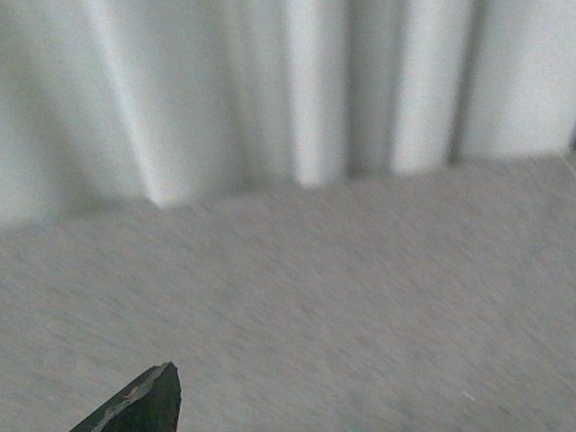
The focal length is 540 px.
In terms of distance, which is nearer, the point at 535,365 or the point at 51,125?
the point at 535,365

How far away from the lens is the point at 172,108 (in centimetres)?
38.3

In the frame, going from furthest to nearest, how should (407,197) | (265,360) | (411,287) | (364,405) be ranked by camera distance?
(407,197), (411,287), (265,360), (364,405)

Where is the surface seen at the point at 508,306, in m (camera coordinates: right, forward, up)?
(0.144, 0.335, -0.059)

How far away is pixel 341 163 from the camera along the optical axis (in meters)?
0.434

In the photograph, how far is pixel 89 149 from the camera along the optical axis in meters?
0.410

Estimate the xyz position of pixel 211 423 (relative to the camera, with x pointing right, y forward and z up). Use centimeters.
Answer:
(-4.2, 29.1, -11.4)

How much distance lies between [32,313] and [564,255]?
363 millimetres

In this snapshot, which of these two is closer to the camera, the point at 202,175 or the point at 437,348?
the point at 437,348

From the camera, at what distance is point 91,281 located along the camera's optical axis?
14.81 inches

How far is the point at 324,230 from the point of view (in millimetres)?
401

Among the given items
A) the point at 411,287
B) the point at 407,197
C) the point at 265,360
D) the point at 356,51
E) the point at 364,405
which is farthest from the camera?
the point at 407,197

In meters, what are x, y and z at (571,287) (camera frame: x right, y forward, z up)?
(0.191, 0.342, -0.048)

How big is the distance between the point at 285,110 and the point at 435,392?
226 mm

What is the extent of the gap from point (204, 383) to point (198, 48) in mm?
213

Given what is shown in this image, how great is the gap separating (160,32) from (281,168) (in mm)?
137

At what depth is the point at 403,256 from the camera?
1.229 feet

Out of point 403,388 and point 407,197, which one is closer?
point 403,388

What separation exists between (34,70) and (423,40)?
0.840ft

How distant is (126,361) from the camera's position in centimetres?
32.4

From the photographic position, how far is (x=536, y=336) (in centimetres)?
31.6

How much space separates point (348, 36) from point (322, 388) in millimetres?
235

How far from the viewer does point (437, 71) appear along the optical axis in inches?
15.07
